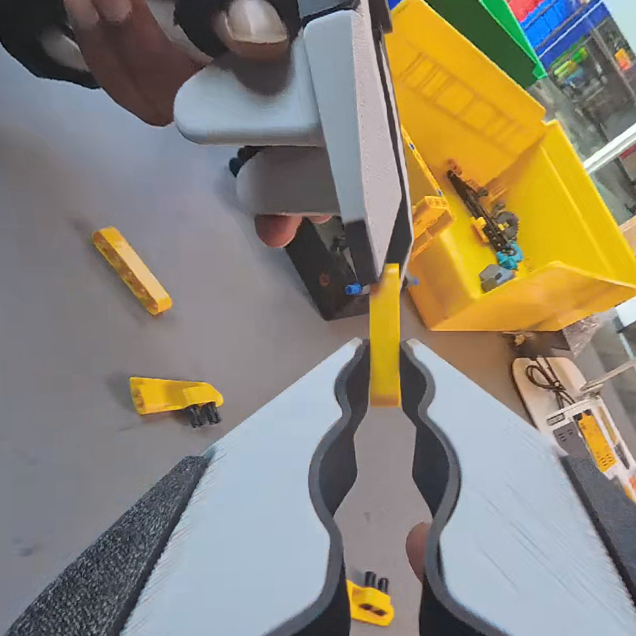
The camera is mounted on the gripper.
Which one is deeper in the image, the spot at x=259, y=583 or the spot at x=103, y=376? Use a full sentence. Between the spot at x=103, y=376 and the spot at x=259, y=583, the object deeper in the scene is the spot at x=103, y=376.
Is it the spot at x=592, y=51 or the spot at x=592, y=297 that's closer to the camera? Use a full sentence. From the camera's viewpoint, the closer of the spot at x=592, y=51 and the spot at x=592, y=297 is the spot at x=592, y=297.
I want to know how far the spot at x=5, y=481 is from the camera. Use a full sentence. Looking through the camera, the spot at x=5, y=481 is about 175 millimeters away.
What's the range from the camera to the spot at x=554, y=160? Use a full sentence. The photo places the spot at x=554, y=160 at a depth of 601 millimeters.
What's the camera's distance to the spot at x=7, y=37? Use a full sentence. The distance between the lens and the spot at x=7, y=37 is 244 millimeters.
